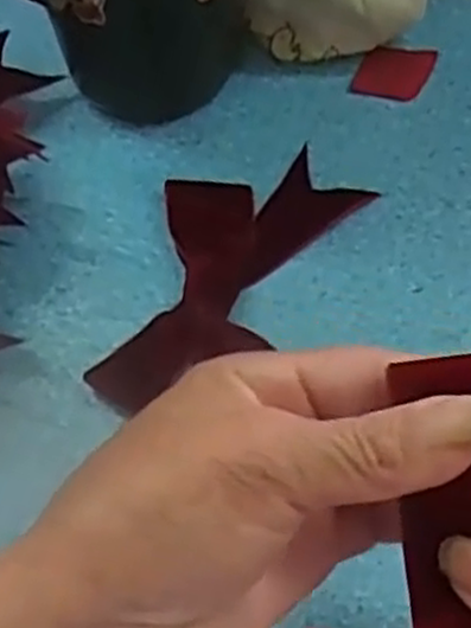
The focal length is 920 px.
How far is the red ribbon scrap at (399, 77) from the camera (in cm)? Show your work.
Edge pixels: (354, 74), (431, 74)
True size ≈ 3.8 cm
Size in pixels = 431 - 354 = 77 px
Depth = focal length × true size / size in pixels = 920 × 3.8 / 77 = 45.4 cm
